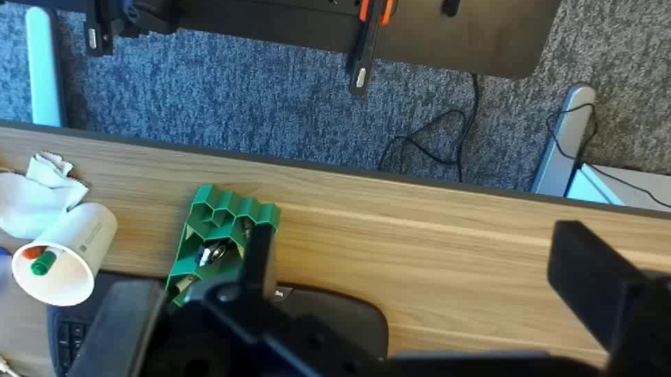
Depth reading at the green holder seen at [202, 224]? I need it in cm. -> 57.3
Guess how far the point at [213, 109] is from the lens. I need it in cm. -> 133.3
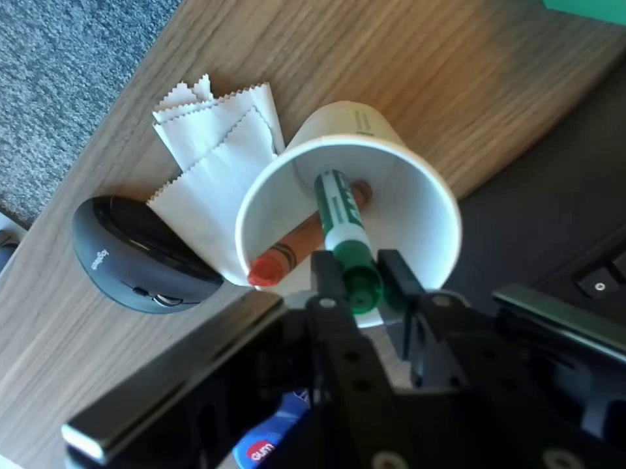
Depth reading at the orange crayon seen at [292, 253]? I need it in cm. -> 21.1
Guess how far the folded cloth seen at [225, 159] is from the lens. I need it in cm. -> 27.5
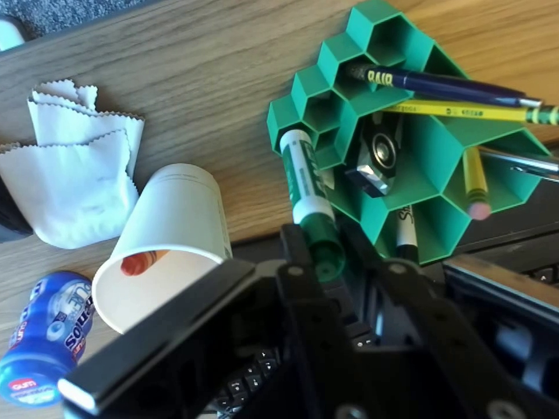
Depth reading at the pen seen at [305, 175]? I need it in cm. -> 19.9
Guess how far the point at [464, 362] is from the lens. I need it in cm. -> 8.4
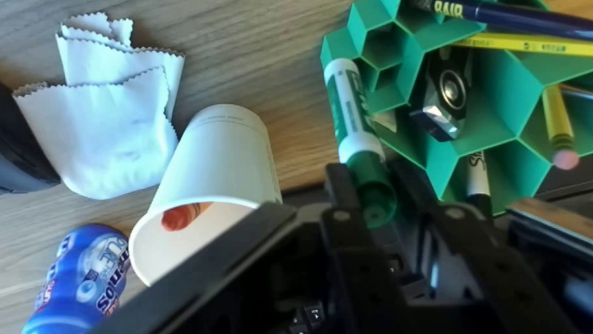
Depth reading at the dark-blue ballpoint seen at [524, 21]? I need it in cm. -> 19.6
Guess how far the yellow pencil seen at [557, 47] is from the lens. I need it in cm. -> 19.4
